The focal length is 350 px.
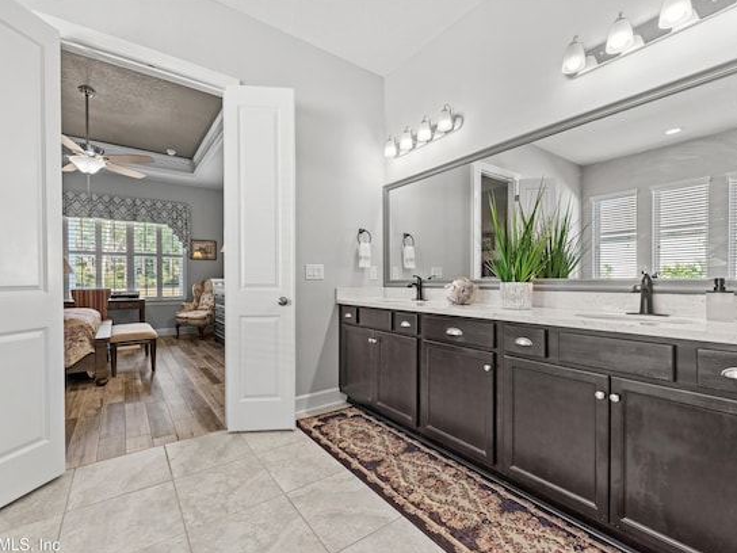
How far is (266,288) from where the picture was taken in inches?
94.5

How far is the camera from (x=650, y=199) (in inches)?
68.9

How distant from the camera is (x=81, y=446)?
206cm

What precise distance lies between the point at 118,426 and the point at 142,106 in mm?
3626

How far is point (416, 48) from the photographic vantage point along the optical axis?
2908 mm

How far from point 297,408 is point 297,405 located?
21mm

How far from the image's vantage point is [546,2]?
2120 mm

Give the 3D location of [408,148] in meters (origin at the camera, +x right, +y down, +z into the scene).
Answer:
(0.31, -1.05, 2.95)

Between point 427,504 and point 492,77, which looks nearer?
point 427,504

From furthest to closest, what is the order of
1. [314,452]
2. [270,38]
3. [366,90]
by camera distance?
[366,90] > [270,38] > [314,452]

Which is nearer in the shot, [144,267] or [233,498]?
[233,498]

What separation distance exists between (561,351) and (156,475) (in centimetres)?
209

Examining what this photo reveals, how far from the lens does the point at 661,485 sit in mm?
1271

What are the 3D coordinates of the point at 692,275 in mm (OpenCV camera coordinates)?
(1383, 0, 1619)

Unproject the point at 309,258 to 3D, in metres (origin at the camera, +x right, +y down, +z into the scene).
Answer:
(-0.48, -0.14, 2.78)

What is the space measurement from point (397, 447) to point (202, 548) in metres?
1.17

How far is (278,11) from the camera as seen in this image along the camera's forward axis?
248 cm

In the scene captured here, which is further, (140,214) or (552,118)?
(140,214)

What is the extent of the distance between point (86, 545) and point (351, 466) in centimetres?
119

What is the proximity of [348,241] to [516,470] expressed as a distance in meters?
1.98

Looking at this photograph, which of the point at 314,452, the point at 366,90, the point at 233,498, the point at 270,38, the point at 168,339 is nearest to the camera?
the point at 233,498

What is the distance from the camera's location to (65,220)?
17.9 feet

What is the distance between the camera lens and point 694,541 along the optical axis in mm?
1208
